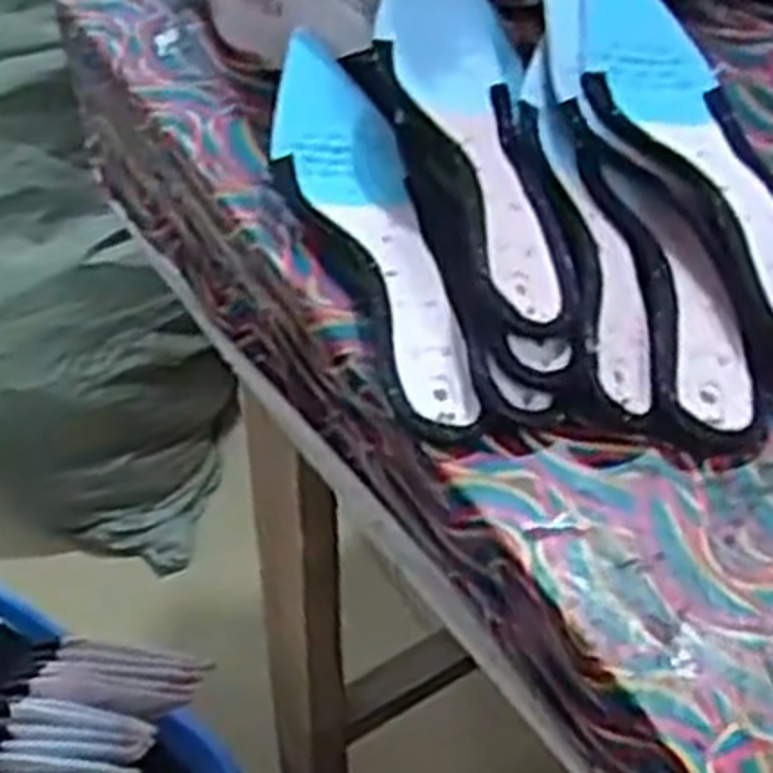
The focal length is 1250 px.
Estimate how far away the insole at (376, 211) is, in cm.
56.8
